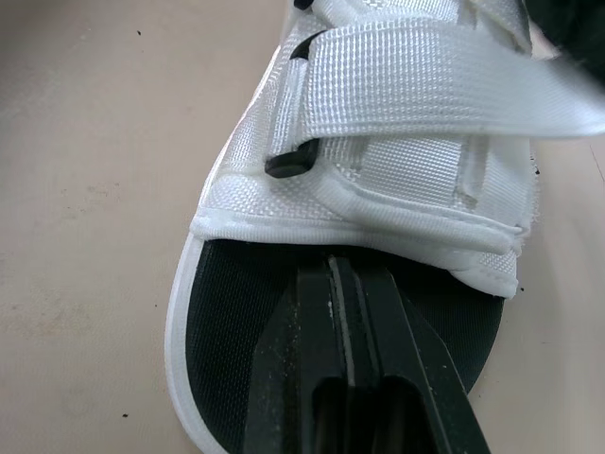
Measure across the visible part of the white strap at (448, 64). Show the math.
Real span ≈ 2.2 cm
Edges: (448, 24), (450, 132)
Span in pixels = √((450 - 448)² + (132 - 24)²) = 108 px
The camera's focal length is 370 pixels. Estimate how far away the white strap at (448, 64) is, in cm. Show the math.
Depth = focal length × real span / span in pixels = 370 × 2.2 / 108 = 7.5 cm
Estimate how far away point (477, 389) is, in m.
0.130
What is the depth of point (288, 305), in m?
0.073
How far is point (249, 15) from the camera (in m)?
0.165
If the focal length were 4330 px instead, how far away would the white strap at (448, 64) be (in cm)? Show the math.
Depth = focal length × real span / span in pixels = 4330 × 2.2 / 108 = 88.2 cm
